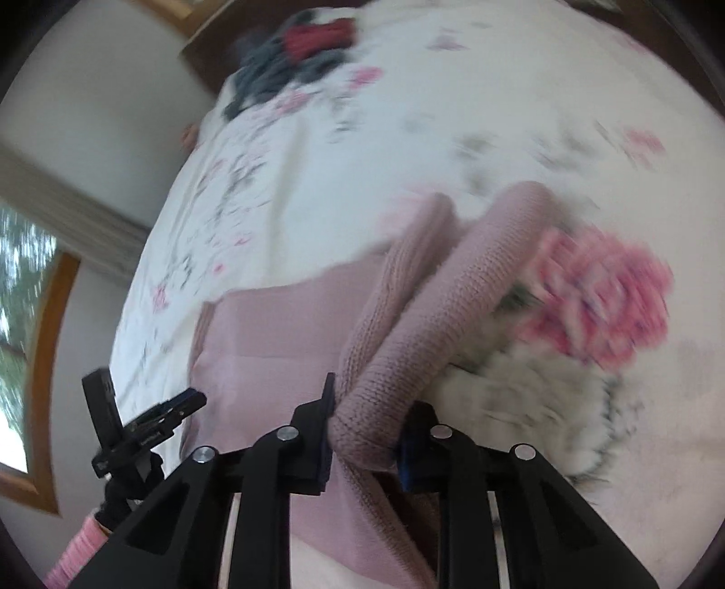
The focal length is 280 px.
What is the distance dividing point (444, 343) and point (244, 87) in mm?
1196

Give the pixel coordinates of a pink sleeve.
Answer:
(77, 552)

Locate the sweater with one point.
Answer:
[407, 317]

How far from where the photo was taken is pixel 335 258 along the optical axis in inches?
11.56

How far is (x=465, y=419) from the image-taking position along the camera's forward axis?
16.0 centimetres

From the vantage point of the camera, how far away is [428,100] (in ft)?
0.955

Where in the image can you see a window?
[26, 340]

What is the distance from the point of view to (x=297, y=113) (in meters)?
0.525

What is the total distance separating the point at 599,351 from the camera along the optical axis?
0.410ft

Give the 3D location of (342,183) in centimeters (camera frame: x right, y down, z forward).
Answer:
(-2.6, -16.4, 33.6)

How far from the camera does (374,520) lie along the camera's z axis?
92mm

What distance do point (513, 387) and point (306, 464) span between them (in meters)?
0.137

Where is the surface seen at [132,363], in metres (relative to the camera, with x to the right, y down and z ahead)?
(-0.643, 0.153, 0.573)

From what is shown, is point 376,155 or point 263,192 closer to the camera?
point 376,155

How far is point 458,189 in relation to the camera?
22.7cm

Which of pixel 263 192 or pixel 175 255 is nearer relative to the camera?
pixel 263 192

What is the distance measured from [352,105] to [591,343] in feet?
1.680

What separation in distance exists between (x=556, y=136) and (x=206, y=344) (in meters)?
0.510

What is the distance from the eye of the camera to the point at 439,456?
0.228ft

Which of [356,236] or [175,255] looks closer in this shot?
[356,236]
